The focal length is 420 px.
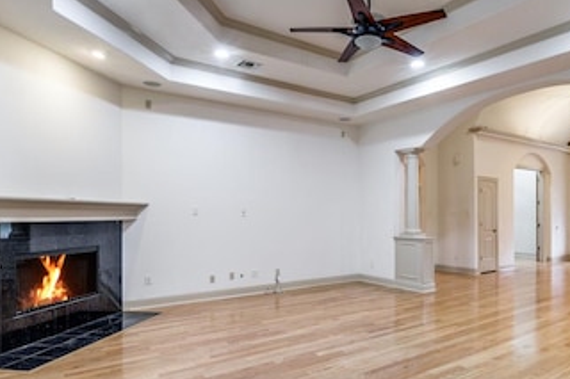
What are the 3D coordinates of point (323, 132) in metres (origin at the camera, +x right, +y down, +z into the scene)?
(0.76, -0.97, 7.53)

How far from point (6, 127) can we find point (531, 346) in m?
5.32

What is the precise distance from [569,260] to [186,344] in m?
10.3

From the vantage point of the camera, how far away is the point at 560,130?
9705mm

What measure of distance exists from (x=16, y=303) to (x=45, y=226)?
0.79 meters

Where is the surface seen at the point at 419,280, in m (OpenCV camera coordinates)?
(2.19, 1.47, 6.41)

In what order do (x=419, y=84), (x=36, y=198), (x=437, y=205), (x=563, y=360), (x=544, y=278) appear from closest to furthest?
(x=563, y=360) < (x=36, y=198) < (x=419, y=84) < (x=544, y=278) < (x=437, y=205)

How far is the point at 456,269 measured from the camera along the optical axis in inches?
334

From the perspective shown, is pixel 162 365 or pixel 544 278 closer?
pixel 162 365

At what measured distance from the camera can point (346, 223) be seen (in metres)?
7.64

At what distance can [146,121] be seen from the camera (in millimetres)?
6080

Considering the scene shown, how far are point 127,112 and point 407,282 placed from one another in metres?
4.80

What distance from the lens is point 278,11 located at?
187 inches

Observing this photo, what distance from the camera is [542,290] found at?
20.4 ft

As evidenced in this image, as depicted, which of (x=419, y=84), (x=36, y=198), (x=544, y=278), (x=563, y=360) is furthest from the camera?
(x=544, y=278)

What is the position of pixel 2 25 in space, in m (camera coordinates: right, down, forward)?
(-2.49, -1.45, 4.35)

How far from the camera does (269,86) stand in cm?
638

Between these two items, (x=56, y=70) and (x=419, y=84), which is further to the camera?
(x=419, y=84)

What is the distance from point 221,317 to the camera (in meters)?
5.18

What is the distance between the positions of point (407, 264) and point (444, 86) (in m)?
2.85

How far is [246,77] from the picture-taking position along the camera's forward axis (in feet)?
20.3

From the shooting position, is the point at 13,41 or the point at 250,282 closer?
the point at 13,41

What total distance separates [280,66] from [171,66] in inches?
53.1
